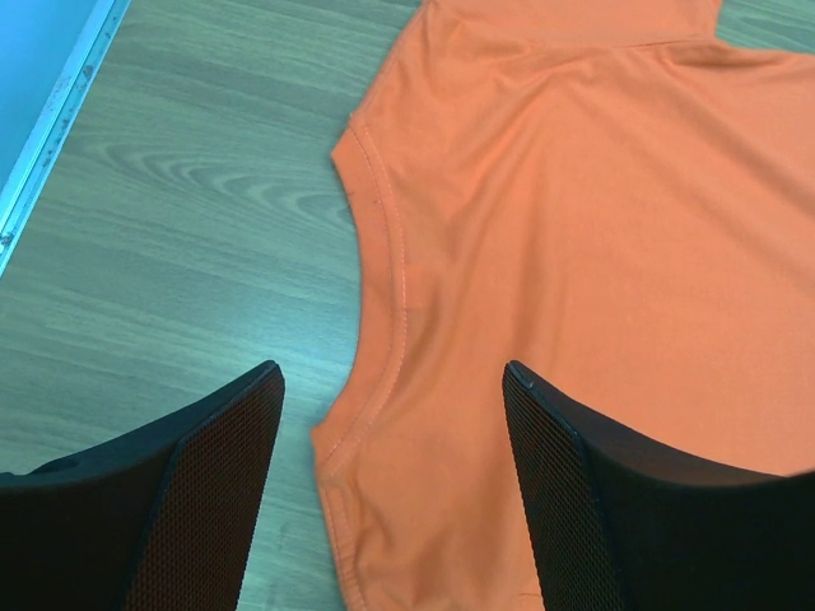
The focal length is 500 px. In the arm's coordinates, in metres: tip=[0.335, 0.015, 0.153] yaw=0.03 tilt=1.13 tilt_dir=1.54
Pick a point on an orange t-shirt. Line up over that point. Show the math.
Orange t-shirt: at (578, 177)
Where the gripper would land: (370, 397)
Error right in the picture ≈ 0.136 m
Error up in the picture ≈ 0.145 m
Picture right, in the arm's axes = (cos(yaw), sin(yaw)) = (cos(0.03), sin(0.03)) = (1.000, 0.030)
Picture up, in the arm's axes = (-sin(yaw), cos(yaw)) = (-0.030, 1.000)
Move = error right · picture right + error up · picture up = 0.136 · (1.000, 0.030) + 0.145 · (-0.030, 1.000) = (0.132, 0.149) m
Target = tip + move = (0.335, 0.015) + (0.132, 0.149) = (0.467, 0.164) m
Length of the move = √(0.132² + 0.149²) = 0.199 m
Already lined up (within 0.02 m)? 0.199 ≥ 0.02, so no
